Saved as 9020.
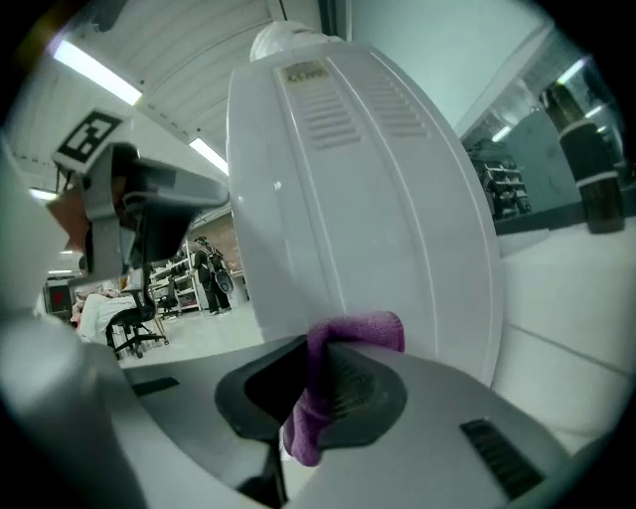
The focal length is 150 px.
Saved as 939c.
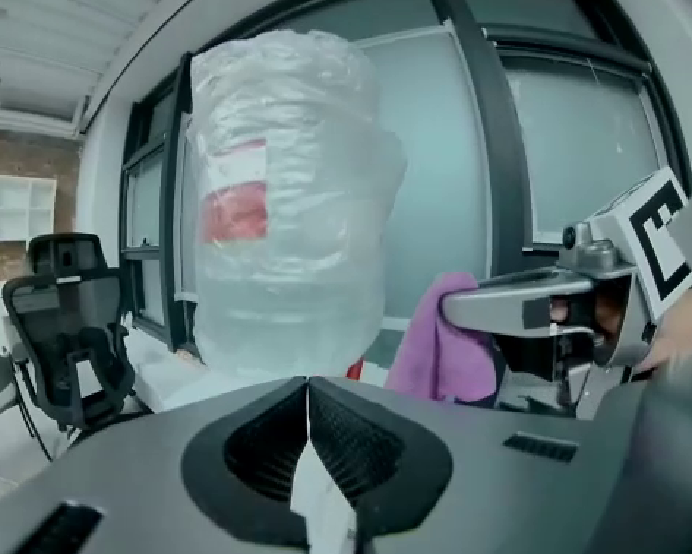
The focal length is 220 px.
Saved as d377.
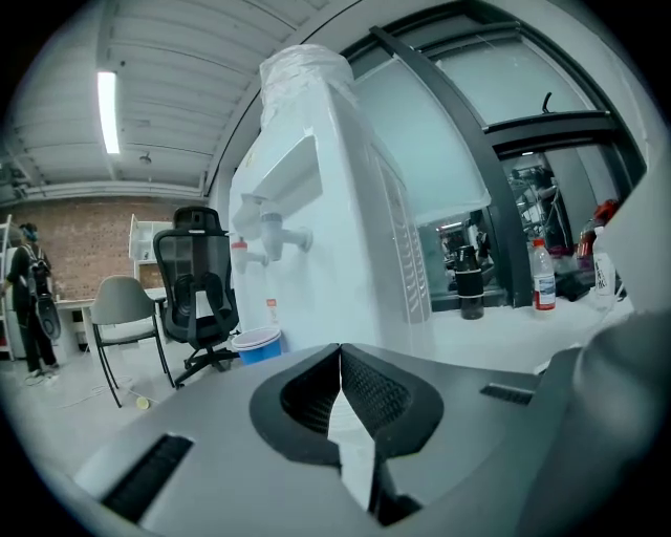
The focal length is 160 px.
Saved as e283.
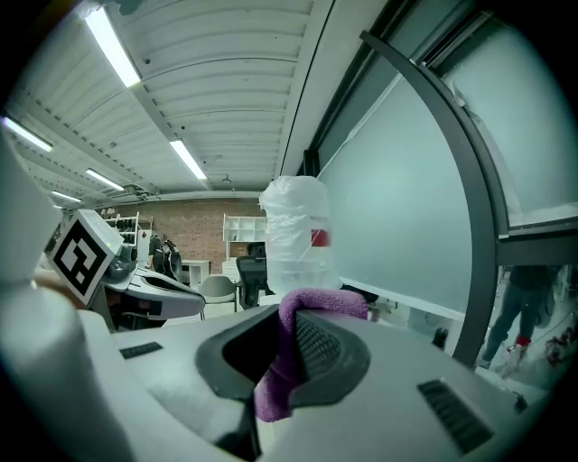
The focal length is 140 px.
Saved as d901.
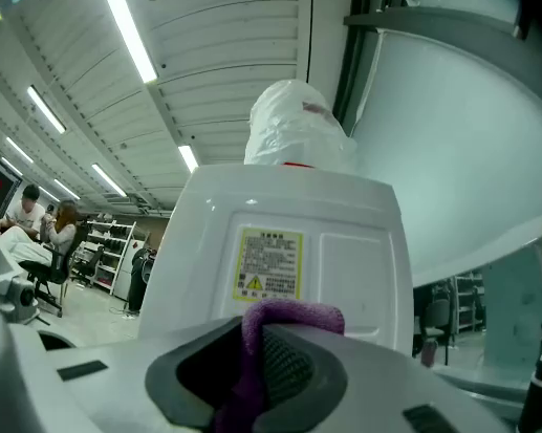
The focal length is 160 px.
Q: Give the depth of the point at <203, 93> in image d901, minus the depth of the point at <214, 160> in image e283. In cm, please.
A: -66.7
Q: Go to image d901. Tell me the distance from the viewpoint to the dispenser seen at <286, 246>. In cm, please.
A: 14.3
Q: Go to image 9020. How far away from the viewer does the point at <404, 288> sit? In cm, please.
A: 11.8
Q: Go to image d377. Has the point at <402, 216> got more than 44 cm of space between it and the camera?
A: no
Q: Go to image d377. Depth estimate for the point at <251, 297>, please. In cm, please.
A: 26.8
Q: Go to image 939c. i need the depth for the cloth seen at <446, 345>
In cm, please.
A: 15.7
